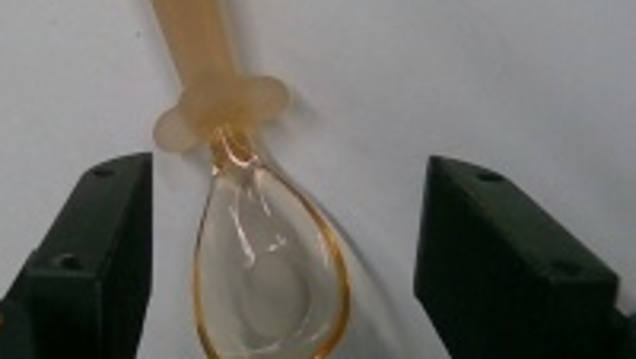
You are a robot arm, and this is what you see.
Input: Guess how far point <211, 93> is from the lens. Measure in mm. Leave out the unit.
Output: 130
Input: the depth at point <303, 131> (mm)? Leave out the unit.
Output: 138
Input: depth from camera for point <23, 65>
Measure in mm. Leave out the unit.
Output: 150
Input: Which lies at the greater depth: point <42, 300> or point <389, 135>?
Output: point <389, 135>
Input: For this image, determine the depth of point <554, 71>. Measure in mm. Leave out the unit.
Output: 138
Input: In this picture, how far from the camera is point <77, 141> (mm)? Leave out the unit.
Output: 141
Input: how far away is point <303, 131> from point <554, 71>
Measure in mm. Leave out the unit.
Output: 49
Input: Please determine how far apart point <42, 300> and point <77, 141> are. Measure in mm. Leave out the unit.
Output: 81
